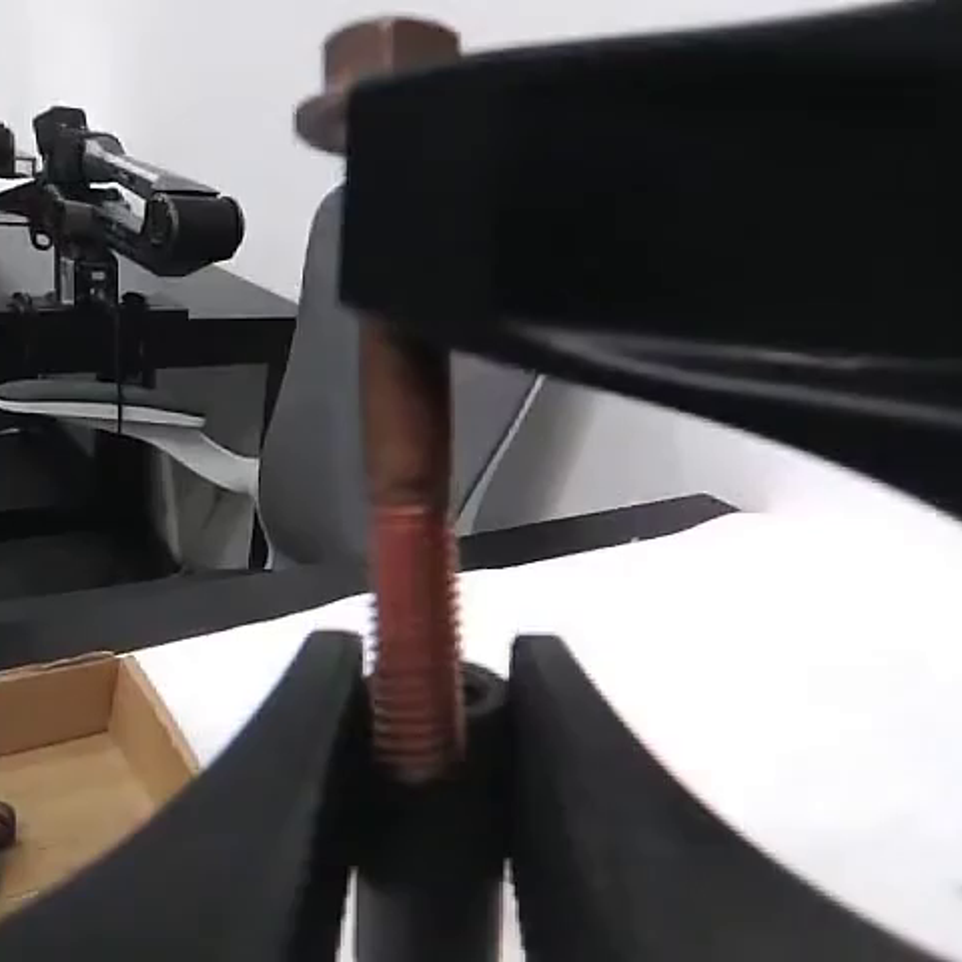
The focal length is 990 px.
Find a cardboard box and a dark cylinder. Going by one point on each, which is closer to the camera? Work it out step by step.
Cardboard box: pixel (73, 740), depth ≈ 46.6 cm
Dark cylinder: pixel (429, 872), depth ≈ 10.0 cm
Depths: 10.0 < 46.6
Closer: dark cylinder
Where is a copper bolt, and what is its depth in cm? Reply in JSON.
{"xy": [415, 686], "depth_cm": 9.6}
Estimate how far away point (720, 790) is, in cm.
49.0
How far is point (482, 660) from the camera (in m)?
0.582
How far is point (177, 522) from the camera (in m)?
2.037
